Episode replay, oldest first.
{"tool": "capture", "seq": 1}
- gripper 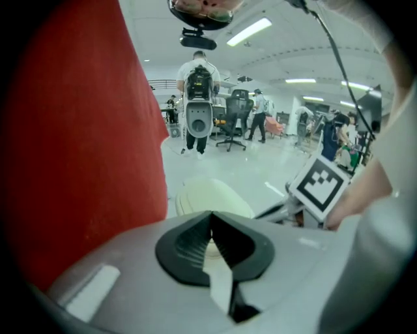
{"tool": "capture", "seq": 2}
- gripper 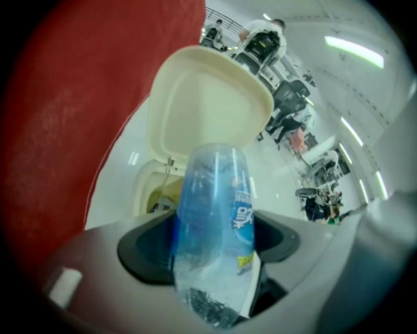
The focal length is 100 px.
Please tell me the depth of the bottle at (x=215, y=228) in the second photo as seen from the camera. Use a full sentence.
The range from the camera to the bottle at (x=215, y=228) in the second photo is 0.2 ft.
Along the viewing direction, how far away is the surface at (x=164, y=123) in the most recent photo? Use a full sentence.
The range from the camera to the surface at (x=164, y=123) in the most recent photo is 0.5 ft.
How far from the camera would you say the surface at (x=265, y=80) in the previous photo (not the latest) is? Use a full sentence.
The camera is separated from the surface at (x=265, y=80) in the previous photo (not the latest) by 12.5 ft.
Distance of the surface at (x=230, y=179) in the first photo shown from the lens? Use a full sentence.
The z-distance from the camera to the surface at (x=230, y=179) in the first photo shown is 3.9 ft.
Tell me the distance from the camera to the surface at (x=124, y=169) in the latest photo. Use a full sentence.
The camera's distance to the surface at (x=124, y=169) in the latest photo comes out to 1.6 ft.
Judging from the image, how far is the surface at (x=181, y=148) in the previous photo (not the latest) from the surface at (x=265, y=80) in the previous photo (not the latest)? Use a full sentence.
The surface at (x=265, y=80) in the previous photo (not the latest) lies at a distance from the surface at (x=181, y=148) in the previous photo (not the latest) of about 18.3 ft.
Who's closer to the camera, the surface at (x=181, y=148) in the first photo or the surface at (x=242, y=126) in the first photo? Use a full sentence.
Of the surface at (x=181, y=148) in the first photo and the surface at (x=242, y=126) in the first photo, the shallower in depth is the surface at (x=242, y=126) in the first photo.
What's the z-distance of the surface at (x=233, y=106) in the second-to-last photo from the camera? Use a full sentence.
The surface at (x=233, y=106) in the second-to-last photo sits 5.2 ft from the camera.
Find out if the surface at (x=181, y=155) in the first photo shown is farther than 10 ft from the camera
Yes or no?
No
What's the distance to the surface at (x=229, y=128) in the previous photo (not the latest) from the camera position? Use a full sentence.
The range from the camera to the surface at (x=229, y=128) in the previous photo (not the latest) is 5.9 ft.
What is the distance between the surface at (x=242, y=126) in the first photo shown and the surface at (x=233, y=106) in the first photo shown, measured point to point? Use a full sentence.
The 3D distance between the surface at (x=242, y=126) in the first photo shown and the surface at (x=233, y=106) in the first photo shown comes to 1.4 ft.
